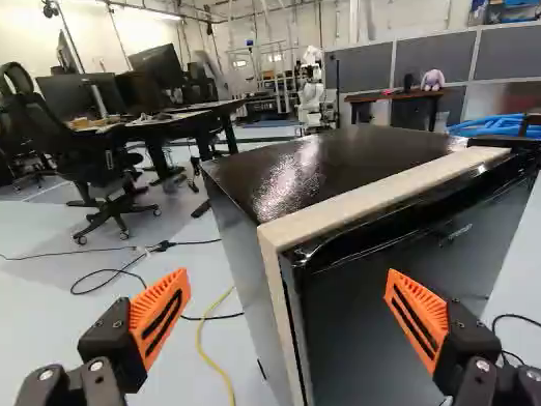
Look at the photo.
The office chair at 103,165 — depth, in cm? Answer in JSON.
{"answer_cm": 179}
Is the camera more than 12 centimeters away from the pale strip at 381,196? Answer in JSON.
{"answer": true}
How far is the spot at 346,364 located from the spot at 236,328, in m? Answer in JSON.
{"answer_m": 0.88}
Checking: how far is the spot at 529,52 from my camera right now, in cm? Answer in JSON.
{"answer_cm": 251}
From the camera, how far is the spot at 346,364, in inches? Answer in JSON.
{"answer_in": 12}
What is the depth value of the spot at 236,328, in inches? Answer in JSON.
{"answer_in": 42}
